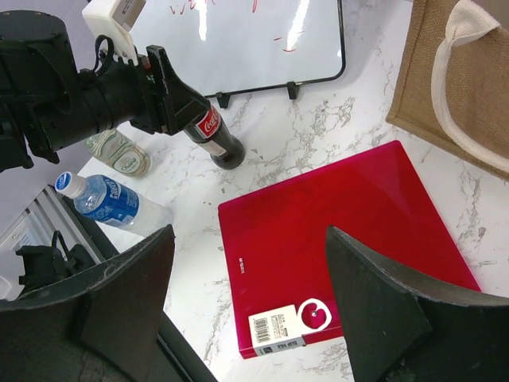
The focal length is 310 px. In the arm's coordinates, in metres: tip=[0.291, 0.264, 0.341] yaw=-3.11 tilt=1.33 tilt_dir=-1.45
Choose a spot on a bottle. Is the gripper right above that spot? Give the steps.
Bottle: at (216, 137)
Where the gripper would land: (334, 302)
Offset right in the image ≈ -0.139 m
Offset up in the image ≈ 0.242 m
Image right, in the arm's axes = (cos(yaw), sin(yaw)) = (cos(-3.11), sin(-3.11)) = (-1.000, -0.032)
Image up, in the arm's axes = (-sin(yaw), cos(yaw)) = (0.032, -1.000)
Move = offset right · image right + offset up · image up = -0.139 · (-1.000, -0.032) + 0.242 · (0.032, -1.000) = (0.147, -0.238) m
Goal = tip + move = (0.291, 0.264) + (0.147, -0.238) = (0.438, 0.026) m
Length of the move = √(0.147² + (-0.238)²) = 0.280 m
Lined up (within 0.02 m)? 0.280 ≥ 0.02, so no
